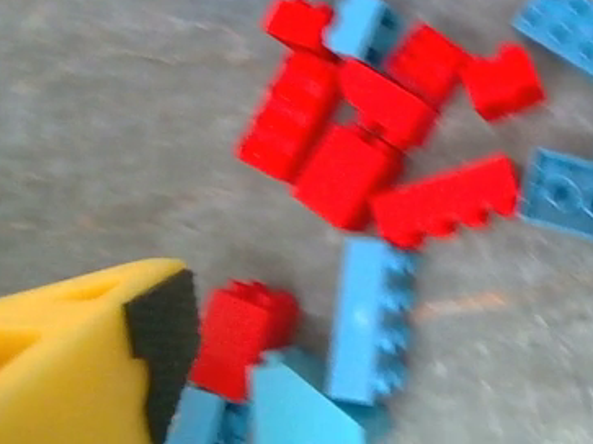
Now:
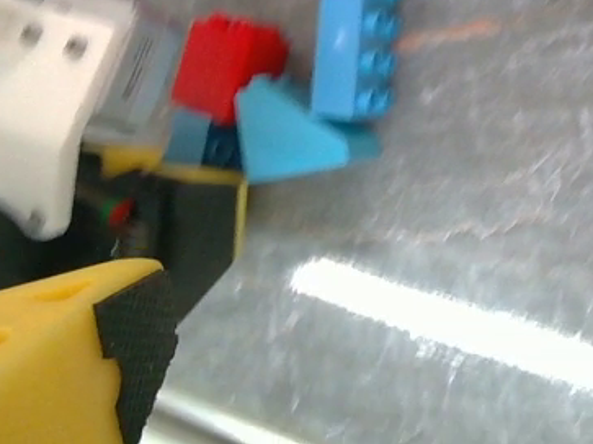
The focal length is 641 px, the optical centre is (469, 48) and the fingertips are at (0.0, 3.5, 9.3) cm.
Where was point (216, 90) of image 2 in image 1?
[231, 364]
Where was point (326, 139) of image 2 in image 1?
[341, 421]
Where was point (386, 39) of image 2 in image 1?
[401, 315]
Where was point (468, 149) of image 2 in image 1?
[480, 427]
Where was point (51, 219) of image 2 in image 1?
out of view
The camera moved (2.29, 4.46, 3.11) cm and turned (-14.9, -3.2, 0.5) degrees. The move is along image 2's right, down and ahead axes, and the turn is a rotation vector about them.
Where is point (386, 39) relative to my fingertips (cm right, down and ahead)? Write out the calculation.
Match in image 1: (401, 315)
Lens distortion: small
With the camera's turn undone = (401, 315) rotated by (14.9, 3.2, -0.5) degrees = (442, 134)
Shift in y = 134 - 39 = 95 px
Pixels from centre = 134 - 48 = 86 px
Depth = (focal length × move down - pixels from centre × move ahead) / shift = (641 × 4.46 - 86 × 3.11) / 95 = (2858.86 - 267.46) / 95 = 2591.4 / 95 = 27.3 cm
Right of the camera = (x - centre x) × depth / focal length = (386 - 469) × 27.3 / 641 = -3.5 cm
Down from the camera = (y - centre y) × depth / focal length = (39 - 48) × 27.3 / 641 = -0.4 cm
From the fingertips = (right, down, depth) - fingertips = (-3.5, -0.4, 27.3) - (0.0, 3.5, 9.3) = (-3.5, -3.9, 18.0) cm
Would the fingertips close on that exact spot? no
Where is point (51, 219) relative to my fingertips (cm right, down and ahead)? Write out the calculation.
Match in image 1: out of view, so can't triangulate
Depth by eye ≈ 20.2 cm
Right of the camera ≈ -13.3 cm
Down from the camera ≈ 5.5 cm
From the fingertips = (right, down, depth) - fingertips = (-13.3, 5.5, 20.2) - (0.0, 3.5, 9.3) = (-13.3, 2.0, 10.9) cm
Would the fingertips close on that exact spot? no
